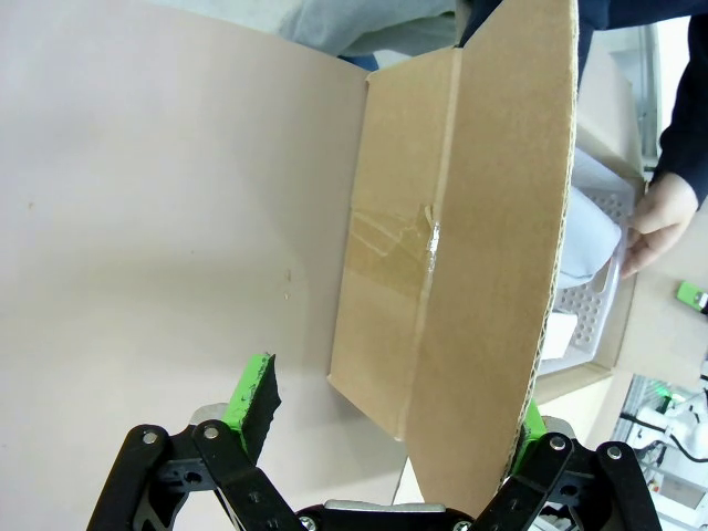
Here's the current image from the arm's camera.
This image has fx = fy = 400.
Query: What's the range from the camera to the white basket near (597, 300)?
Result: Approximately 0.405 m
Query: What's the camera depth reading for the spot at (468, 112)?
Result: Approximately 0.188 m
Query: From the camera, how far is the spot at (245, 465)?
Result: Approximately 0.087 m
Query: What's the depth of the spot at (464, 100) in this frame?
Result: Approximately 0.194 m
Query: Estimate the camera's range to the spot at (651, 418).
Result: Approximately 1.324 m
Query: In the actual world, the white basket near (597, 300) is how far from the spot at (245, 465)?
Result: Approximately 0.443 m
